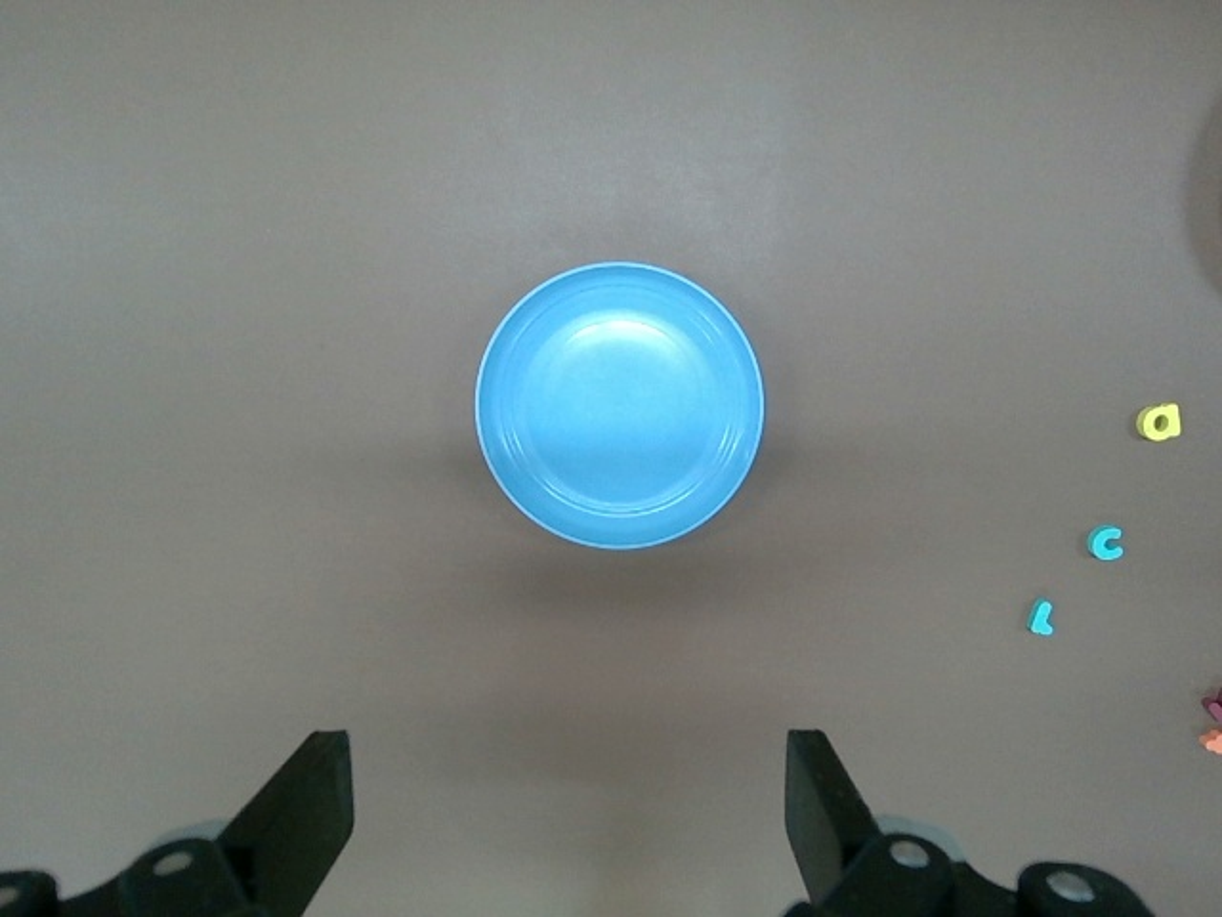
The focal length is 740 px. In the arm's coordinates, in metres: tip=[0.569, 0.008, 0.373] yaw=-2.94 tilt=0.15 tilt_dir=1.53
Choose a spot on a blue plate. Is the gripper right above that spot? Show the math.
Blue plate: pixel (621, 386)
Where the gripper would land: (621, 430)
Offset right in the picture ≈ 0.000 m
Offset up in the picture ≈ 0.031 m
Picture right, in the arm's axes = (cos(yaw), sin(yaw)) = (cos(-2.94), sin(-2.94)) = (-0.980, -0.200)
Picture up, in the arm's axes = (-sin(yaw), cos(yaw)) = (0.200, -0.980)
Move = offset right × picture right + offset up × picture up = 0.000 × (-0.980, -0.200) + 0.031 × (0.200, -0.980) = (0.006, -0.030) m
Goal = tip + move = (0.569, 0.008) + (0.006, -0.030) = (0.575, -0.022) m
Length of the move = √(0.006² + (-0.030)²) = 0.031 m
Lined up (within 0.02 m)? 0.031 ≥ 0.02, so no
